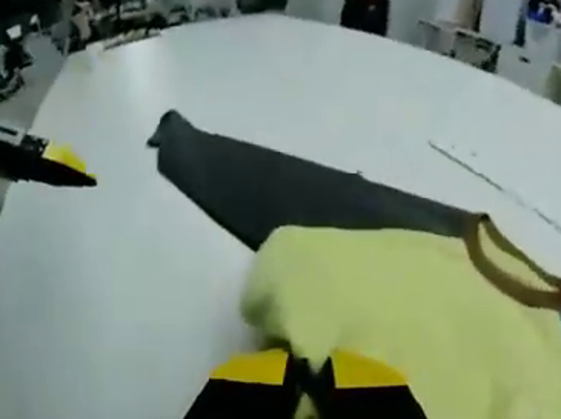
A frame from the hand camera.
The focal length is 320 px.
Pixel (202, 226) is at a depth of 290 mm.
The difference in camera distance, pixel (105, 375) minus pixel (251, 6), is -4397 mm.
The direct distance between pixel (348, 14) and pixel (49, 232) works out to 2750 mm.
